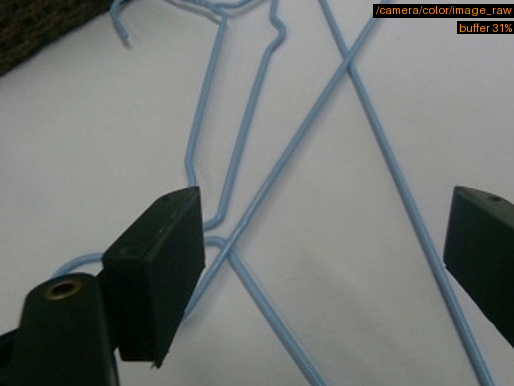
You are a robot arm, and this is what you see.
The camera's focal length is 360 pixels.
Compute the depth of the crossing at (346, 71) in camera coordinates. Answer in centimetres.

The camera is 22.6 cm from the crossing at (346, 71).

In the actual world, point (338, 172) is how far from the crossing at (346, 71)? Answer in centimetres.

Around 7.5 cm, point to point.

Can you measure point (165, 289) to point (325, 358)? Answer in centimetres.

About 10.9 cm apart.

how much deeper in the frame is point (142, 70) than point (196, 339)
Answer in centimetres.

Point (142, 70) sits 9.3 cm further back.

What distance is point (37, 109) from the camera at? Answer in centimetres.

About 26.4 cm.

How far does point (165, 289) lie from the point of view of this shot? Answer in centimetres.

It's roughly 7.3 cm from the lens.

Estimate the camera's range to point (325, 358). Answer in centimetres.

Its depth is about 15.4 cm.

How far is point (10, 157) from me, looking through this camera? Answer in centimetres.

Roughly 24.9 cm.

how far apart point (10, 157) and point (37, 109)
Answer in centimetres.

3.9 cm

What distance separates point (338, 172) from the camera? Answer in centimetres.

Estimated at 19.5 cm.

